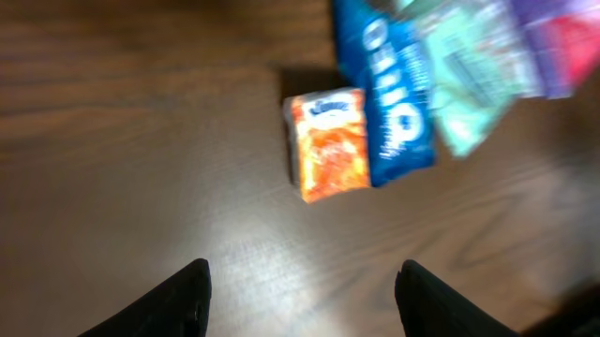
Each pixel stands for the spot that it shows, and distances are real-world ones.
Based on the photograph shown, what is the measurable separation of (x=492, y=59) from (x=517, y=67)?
0.081 ft

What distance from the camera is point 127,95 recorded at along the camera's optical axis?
0.610 ft

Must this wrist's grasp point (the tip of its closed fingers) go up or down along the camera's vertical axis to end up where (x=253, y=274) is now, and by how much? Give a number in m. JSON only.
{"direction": "down", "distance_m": 0.050}

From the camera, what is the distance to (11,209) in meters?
0.181

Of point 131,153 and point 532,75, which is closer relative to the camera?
point 131,153

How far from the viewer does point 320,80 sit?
22.2cm

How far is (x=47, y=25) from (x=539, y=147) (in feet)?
1.372

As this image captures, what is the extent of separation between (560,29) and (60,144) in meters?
0.334

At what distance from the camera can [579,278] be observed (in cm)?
39.1

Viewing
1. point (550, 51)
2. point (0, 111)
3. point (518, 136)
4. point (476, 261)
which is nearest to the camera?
point (0, 111)

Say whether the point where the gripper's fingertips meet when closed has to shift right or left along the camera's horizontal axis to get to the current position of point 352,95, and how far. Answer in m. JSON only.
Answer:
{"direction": "right", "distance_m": 0.034}

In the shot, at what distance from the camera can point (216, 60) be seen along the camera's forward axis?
0.197 metres

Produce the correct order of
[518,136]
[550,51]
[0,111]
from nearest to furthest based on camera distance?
1. [0,111]
2. [550,51]
3. [518,136]

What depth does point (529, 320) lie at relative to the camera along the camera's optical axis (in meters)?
0.376

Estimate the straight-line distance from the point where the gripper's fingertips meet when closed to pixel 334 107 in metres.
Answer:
0.128

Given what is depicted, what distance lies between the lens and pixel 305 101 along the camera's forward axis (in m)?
0.190

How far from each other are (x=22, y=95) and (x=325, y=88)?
0.605ft

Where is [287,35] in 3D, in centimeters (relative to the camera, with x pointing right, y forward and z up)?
(-1.0, 20.8, 9.2)

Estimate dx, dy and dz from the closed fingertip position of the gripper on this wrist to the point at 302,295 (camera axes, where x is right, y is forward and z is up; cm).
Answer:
(0.1, 16.5, -7.4)

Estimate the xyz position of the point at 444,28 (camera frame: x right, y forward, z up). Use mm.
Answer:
(101, 214, 100)

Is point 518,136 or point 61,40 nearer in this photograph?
point 61,40

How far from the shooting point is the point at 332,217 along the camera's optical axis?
0.829ft

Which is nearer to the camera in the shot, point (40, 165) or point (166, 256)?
point (40, 165)

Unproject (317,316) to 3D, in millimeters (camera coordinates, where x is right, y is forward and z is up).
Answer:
(14, 271, -132)

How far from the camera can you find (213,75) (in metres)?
0.199

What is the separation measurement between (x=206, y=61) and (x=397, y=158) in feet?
0.489
